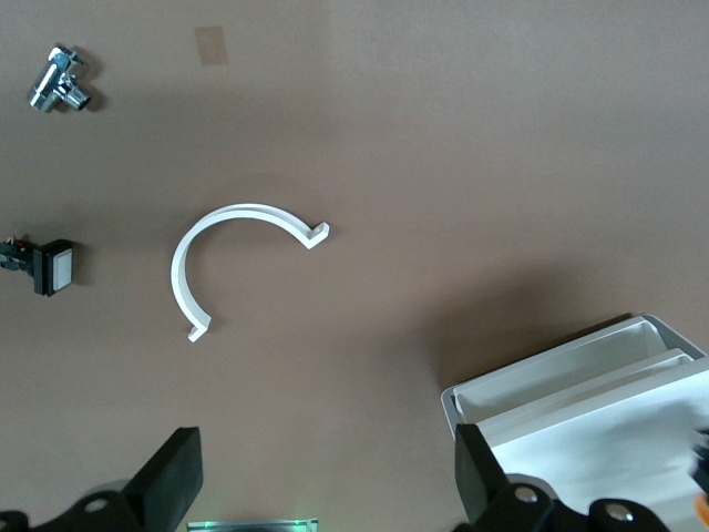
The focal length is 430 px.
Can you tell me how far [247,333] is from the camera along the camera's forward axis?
1.627 feet

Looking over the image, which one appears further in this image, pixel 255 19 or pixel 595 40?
pixel 595 40

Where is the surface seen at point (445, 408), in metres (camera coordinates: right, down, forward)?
(0.109, 0.170, 0.531)

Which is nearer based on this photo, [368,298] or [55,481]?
[368,298]

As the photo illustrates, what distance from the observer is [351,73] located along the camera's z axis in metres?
0.384

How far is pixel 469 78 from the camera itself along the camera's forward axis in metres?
0.394

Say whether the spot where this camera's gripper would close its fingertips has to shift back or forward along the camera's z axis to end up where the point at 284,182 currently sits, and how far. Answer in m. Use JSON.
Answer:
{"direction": "forward", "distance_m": 0.259}

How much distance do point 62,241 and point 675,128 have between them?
0.628 meters

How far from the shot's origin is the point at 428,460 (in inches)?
24.11

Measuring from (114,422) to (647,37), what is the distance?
2.357ft

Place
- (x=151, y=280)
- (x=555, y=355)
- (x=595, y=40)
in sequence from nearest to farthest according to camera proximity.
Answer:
(x=595, y=40), (x=151, y=280), (x=555, y=355)

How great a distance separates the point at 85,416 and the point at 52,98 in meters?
0.376

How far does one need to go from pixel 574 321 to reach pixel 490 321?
0.354 ft

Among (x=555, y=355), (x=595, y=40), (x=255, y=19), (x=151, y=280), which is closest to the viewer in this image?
(x=255, y=19)

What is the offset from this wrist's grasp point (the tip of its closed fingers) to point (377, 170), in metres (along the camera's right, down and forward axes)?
(0.029, -0.162, 0.260)

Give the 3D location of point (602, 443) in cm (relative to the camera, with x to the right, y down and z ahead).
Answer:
(23.6, 16.7, 41.1)

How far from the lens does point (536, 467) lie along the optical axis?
42.0 cm

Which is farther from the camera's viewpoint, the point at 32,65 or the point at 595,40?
the point at 595,40

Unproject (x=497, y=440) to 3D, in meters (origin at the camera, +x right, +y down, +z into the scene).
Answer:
(0.136, 0.165, 0.416)

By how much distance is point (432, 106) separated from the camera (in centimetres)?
40.2

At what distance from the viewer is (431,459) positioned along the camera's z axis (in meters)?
0.613

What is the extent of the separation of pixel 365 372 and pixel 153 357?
0.827 feet

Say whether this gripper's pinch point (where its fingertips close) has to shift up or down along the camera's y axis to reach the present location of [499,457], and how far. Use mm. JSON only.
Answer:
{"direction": "down", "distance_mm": 118}

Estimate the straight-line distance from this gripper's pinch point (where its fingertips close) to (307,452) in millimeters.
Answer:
467

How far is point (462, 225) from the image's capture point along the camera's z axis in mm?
458

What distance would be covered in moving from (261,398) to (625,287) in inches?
18.26

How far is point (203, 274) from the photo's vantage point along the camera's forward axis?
1.506ft
